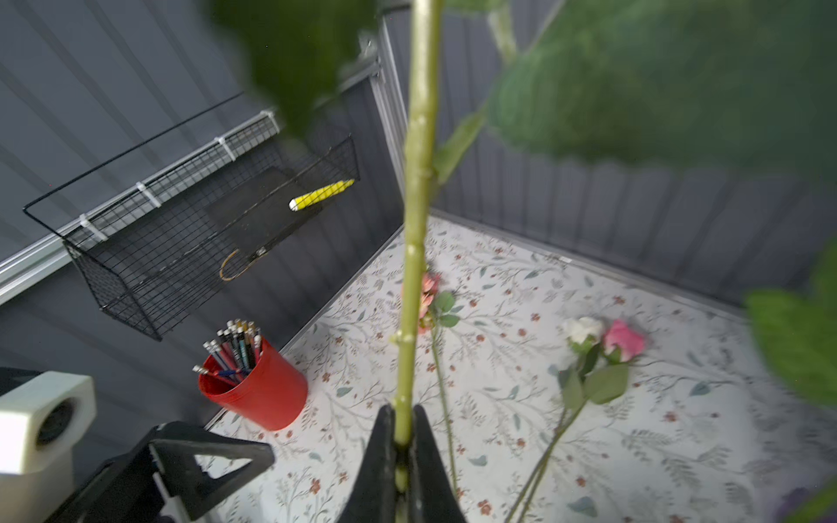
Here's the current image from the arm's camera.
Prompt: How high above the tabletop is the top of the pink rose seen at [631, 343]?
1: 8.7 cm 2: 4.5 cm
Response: 2: 4.5 cm

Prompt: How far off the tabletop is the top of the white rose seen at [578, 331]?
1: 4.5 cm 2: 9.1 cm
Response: 1: 4.5 cm

